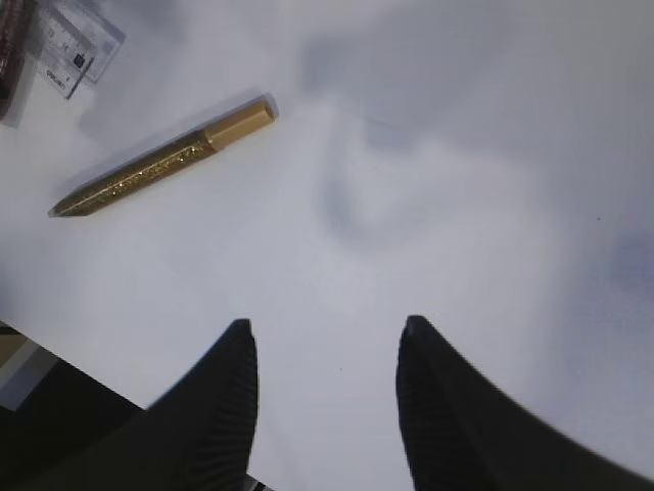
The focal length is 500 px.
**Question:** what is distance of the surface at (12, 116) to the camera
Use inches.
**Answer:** 10.7 in

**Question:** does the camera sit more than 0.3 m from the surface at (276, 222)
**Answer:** nope

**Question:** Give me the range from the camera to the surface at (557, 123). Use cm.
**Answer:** 22.4 cm

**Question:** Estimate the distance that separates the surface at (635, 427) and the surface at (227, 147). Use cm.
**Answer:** 24.3 cm

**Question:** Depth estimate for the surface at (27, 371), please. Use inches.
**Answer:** 23.5 in

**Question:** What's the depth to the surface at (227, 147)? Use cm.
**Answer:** 25.3 cm

